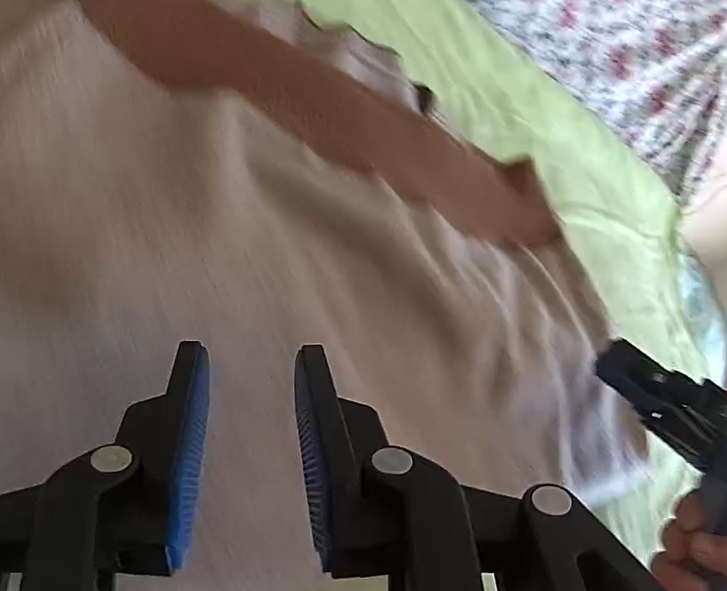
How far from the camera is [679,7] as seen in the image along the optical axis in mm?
620

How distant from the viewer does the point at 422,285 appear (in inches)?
9.96

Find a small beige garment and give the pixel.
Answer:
[107, 246]

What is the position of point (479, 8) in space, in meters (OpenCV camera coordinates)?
(0.146, -0.315, 0.527)

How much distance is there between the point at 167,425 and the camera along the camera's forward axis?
0.088m

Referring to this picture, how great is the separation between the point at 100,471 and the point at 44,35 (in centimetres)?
16.9

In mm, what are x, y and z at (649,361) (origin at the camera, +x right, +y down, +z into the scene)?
(180, 46, 294)

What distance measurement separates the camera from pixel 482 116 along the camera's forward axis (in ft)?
1.593

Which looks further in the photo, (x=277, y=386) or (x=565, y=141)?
(x=565, y=141)

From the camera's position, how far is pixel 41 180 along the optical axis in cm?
14.0

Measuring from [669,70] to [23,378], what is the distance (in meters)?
0.922

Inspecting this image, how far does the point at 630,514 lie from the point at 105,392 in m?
0.423

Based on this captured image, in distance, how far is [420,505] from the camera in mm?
74

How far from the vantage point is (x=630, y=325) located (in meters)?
0.565

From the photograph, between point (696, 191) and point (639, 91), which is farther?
point (696, 191)

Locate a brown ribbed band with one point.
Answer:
(305, 93)

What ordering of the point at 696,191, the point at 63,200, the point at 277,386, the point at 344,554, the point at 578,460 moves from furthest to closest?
the point at 696,191, the point at 578,460, the point at 277,386, the point at 63,200, the point at 344,554

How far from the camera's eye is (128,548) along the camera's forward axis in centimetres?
6.6

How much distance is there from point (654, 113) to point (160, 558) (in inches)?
37.08
